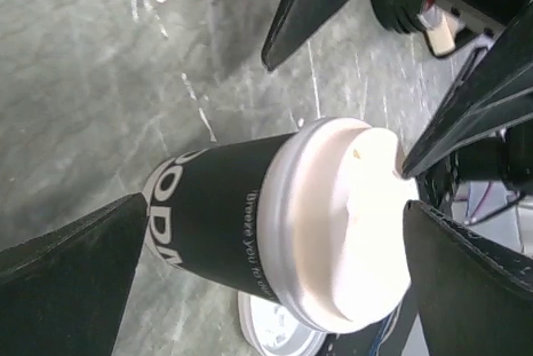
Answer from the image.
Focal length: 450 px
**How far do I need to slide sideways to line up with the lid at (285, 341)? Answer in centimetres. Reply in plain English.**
0.2 centimetres to the right to line up with the lid at (285, 341).

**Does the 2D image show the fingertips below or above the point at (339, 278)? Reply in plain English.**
The fingertips appear above the point at (339, 278) in the 2D image.

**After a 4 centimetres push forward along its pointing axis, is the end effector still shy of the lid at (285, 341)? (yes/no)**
no

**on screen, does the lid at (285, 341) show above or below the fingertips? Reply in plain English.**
The lid at (285, 341) appears below the fingertips in the image.

